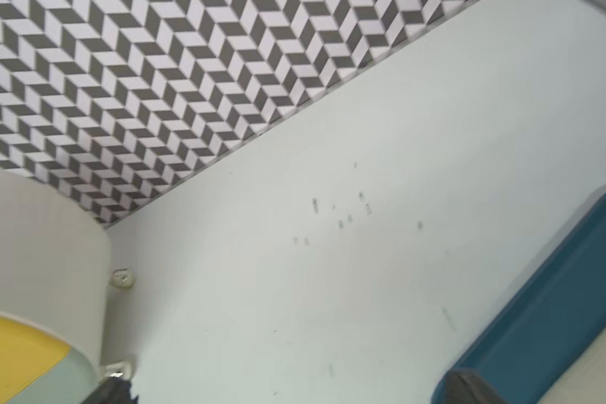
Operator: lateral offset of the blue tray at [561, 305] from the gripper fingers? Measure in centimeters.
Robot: Roughly 17.7 cm right for the blue tray at [561, 305].
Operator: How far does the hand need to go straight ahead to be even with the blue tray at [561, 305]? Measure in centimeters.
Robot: 10.2 cm more.
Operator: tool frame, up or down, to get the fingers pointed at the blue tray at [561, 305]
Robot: To aim directly at the blue tray at [561, 305], the end effector must shift, in its own frame, down.
